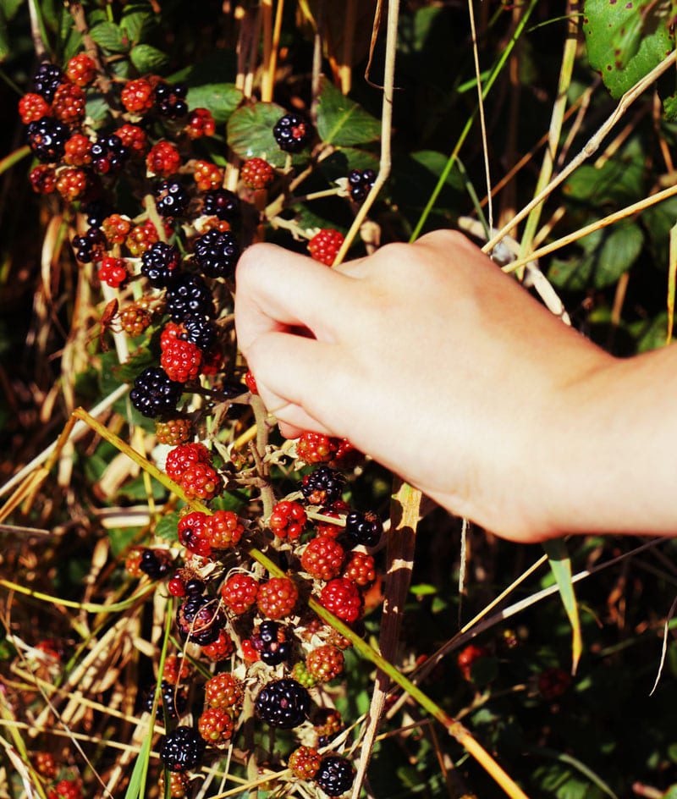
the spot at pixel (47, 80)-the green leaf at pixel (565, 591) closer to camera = the green leaf at pixel (565, 591)
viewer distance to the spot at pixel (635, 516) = 332 millimetres
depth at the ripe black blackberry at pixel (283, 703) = 390 millimetres
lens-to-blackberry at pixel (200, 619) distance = 403 millimetres
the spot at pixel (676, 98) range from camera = 433 millimetres
